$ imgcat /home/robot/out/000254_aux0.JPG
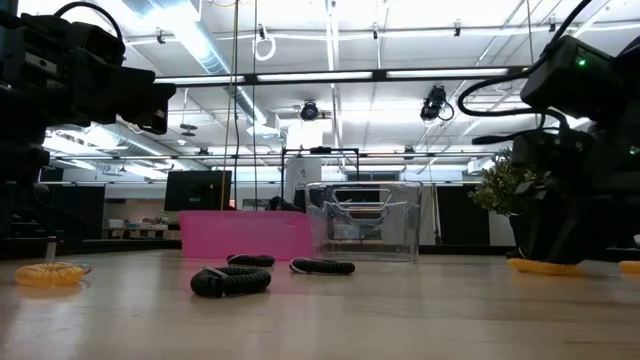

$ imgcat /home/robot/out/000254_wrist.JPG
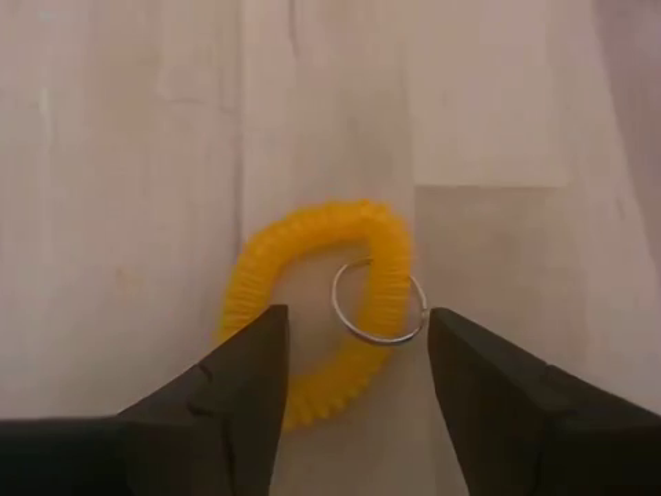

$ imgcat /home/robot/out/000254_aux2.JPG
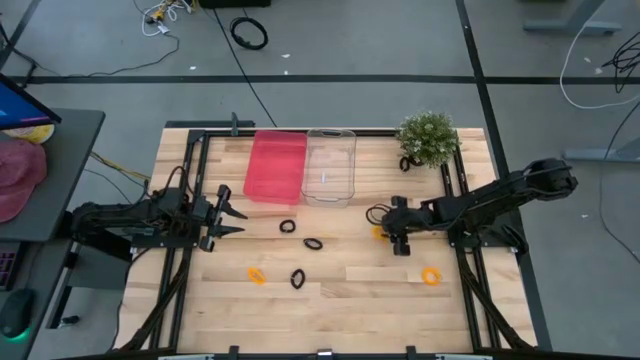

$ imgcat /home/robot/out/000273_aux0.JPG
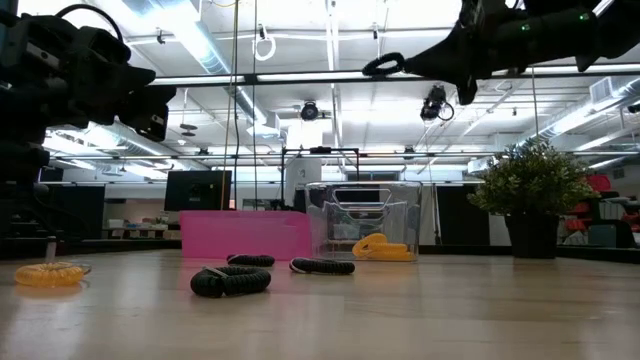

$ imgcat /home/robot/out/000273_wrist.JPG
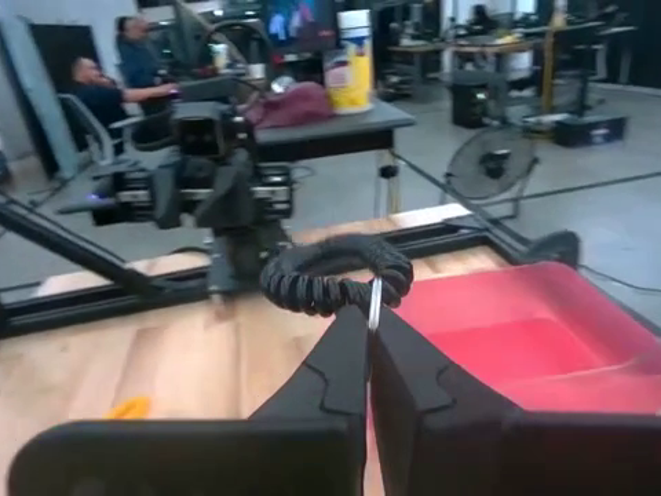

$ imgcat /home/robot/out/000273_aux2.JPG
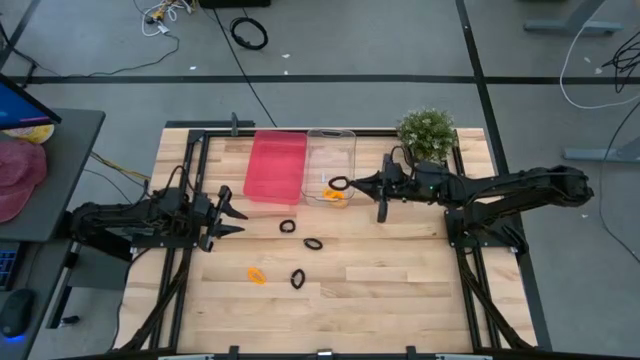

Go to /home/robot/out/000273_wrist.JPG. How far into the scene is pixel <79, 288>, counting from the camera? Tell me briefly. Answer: Pixel <79, 288> is at a depth of 70.1 centimetres.
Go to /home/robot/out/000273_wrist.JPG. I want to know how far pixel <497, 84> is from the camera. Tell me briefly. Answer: Measured from the camera, pixel <497, 84> is 428.6 centimetres away.
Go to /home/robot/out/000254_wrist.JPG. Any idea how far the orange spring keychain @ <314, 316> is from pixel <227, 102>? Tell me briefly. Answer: The actual distance between the orange spring keychain @ <314, 316> and pixel <227, 102> is close to 6.0 centimetres.
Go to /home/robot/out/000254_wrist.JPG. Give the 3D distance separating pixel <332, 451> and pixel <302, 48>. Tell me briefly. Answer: Measured point to point, pixel <332, 451> and pixel <302, 48> are 10.6 centimetres apart.
